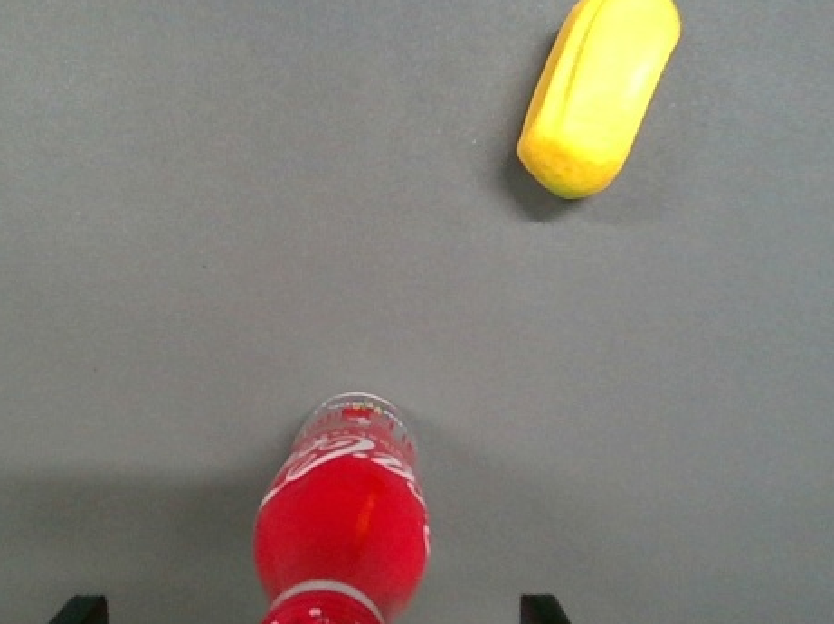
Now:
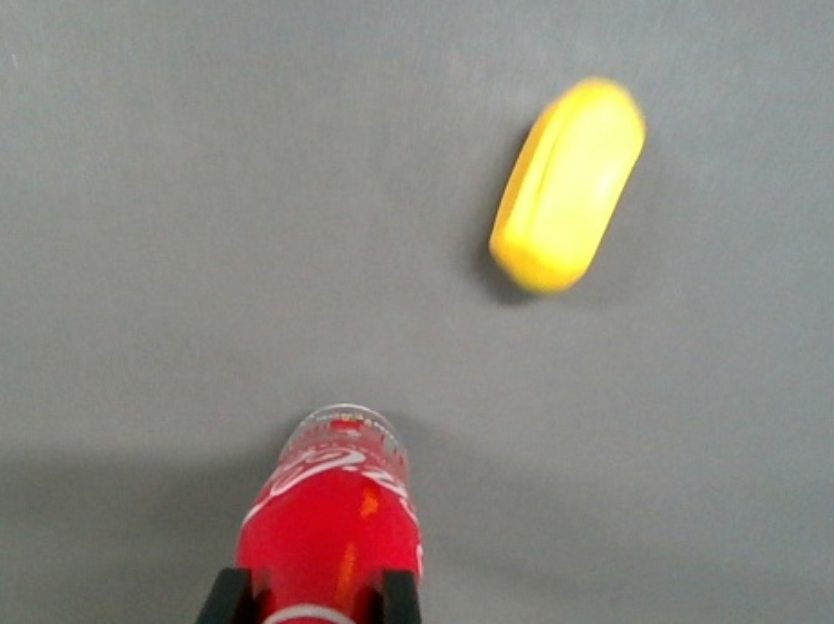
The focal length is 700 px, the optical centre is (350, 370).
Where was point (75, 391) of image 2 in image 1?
[90, 316]
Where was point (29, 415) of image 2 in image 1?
[44, 341]
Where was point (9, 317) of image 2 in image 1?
[23, 240]
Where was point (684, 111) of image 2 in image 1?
[722, 9]
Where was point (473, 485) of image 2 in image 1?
[503, 410]
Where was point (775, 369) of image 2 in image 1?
[821, 284]
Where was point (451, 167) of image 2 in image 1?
[476, 74]
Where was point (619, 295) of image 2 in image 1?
[654, 207]
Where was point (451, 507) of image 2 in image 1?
[480, 433]
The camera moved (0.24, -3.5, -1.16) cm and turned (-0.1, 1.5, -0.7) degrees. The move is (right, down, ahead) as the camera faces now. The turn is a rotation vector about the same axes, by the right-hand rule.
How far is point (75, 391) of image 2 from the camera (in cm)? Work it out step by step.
Same point in image 1: (90, 316)
Lens distortion: small
Without the rotation = (90, 316) rotated by (0.1, -1.5, 0.7) degrees = (70, 311)
Parallax in y = 311 - 391 = -80 px
Pixels from centre = 311 - 370 = -59 px
Depth = (focal length * move down - pixels from centre * move ahead) / parallax = (700 * (-3.5) - (-59) * (-1.16)) / (-80) = (-2450 - 68.44) / (-80) = -2518.44 / (-80) = 31.5 cm
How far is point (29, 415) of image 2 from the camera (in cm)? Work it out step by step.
Same point in image 1: (44, 341)
Lens distortion: small
Without the rotation = (44, 341) rotated by (0.1, -1.5, 0.7) degrees = (22, 336)
Parallax in y = 336 - 415 = -79 px
Pixels from centre = 336 - 370 = -34 px
Depth = (focal length * move down - pixels from centre * move ahead) / parallax = (700 * (-3.5) - (-34) * (-1.16)) / (-79) = (-2450 - 39.44) / (-79) = -2489.44 / (-79) = 31.5 cm
